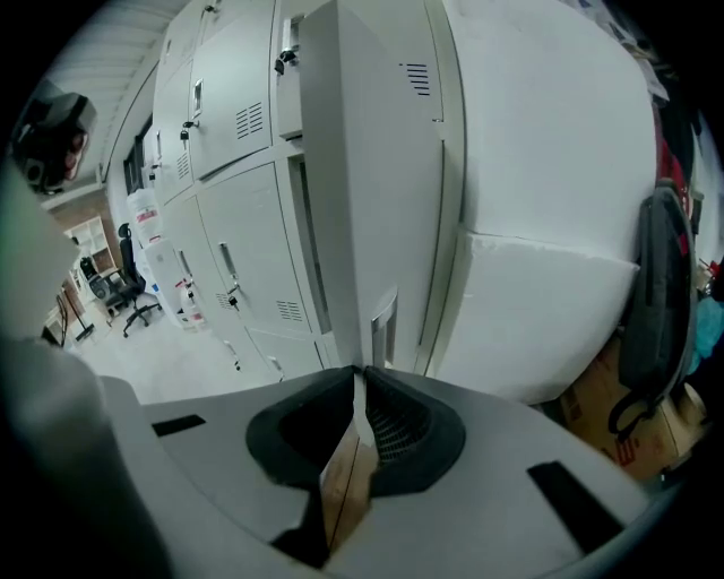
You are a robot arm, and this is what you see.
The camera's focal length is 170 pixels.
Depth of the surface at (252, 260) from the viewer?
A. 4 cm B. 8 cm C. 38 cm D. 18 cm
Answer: C
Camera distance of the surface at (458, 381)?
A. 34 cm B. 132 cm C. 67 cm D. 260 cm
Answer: A
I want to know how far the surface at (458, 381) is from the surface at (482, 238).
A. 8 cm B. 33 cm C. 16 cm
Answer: B
